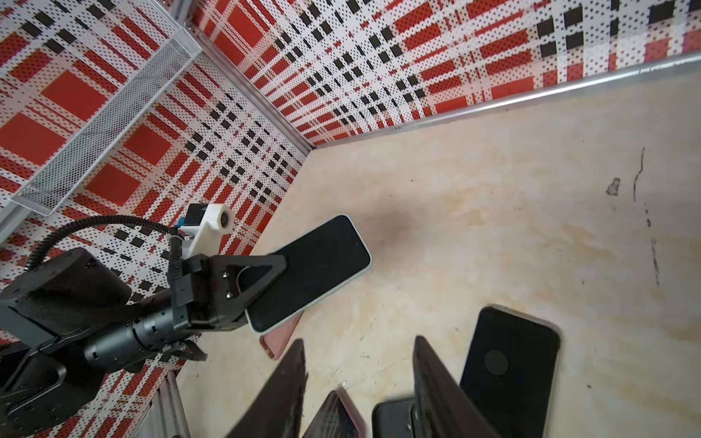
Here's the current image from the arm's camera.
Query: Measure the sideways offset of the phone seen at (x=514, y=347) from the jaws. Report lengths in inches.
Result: 6.2 in right
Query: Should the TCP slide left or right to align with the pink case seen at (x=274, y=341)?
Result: left
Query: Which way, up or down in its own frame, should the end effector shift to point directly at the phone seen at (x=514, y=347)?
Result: down
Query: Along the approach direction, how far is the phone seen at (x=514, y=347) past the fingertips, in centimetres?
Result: 9.6 cm
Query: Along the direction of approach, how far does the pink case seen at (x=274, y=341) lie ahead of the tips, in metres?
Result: 0.252 m
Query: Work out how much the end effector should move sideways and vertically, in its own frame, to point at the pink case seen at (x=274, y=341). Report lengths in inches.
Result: 5.9 in left; 12.7 in down
